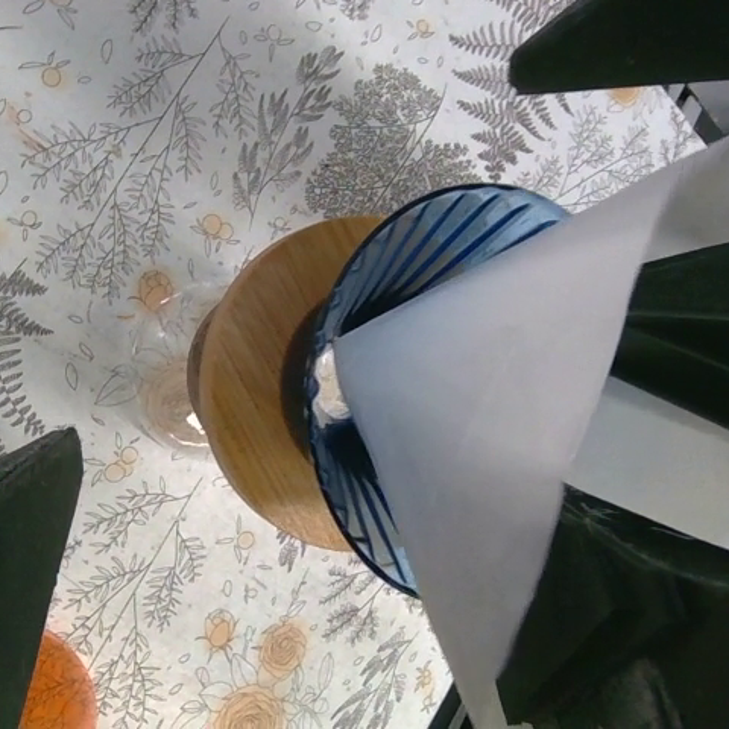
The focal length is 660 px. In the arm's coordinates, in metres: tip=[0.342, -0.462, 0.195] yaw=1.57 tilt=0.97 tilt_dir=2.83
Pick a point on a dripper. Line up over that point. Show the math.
Dripper: at (416, 251)
Spot straight below the gripper: (216, 442)
Error right in the picture: about 0.033 m
Error up in the picture: about 0.047 m
Picture right, in the arm's axes = (cos(yaw), sin(yaw)) = (cos(1.57), sin(1.57)) = (0.001, 1.000)
Picture up, in the arm's axes = (-sin(yaw), cos(yaw)) = (-1.000, 0.001)
Move = error right * picture right + error up * picture up = 0.033 * (0.001, 1.000) + 0.047 * (-1.000, 0.001) = (-0.047, 0.033) m
Target = tip + move = (0.342, -0.462) + (-0.047, 0.033) = (0.295, -0.429) m
Distance to move = sqrt((-0.047)^2 + 0.033^2) = 0.057 m
Lined up before moving (within 0.02 m)? 0.057 >= 0.02, so no
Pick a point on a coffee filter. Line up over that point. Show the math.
Coffee filter: at (492, 441)
Spot straight below the gripper: (216, 442)
Error right in the picture: about 0.019 m
Error up in the picture: about 0.006 m
Picture right, in the arm's axes = (cos(yaw), sin(yaw)) = (cos(1.57), sin(1.57)) = (0.001, 1.000)
Picture up, in the arm's axes = (-sin(yaw), cos(yaw)) = (-1.000, 0.001)
Move = error right * picture right + error up * picture up = 0.019 * (0.001, 1.000) + 0.006 * (-1.000, 0.001) = (-0.006, 0.019) m
Target = tip + move = (0.342, -0.462) + (-0.006, 0.019) = (0.336, -0.443) m
Distance to move = sqrt((-0.006)^2 + 0.019^2) = 0.01992 m
Lined up before moving (within 0.02 m)? 0.01992 < 0.02, so yes
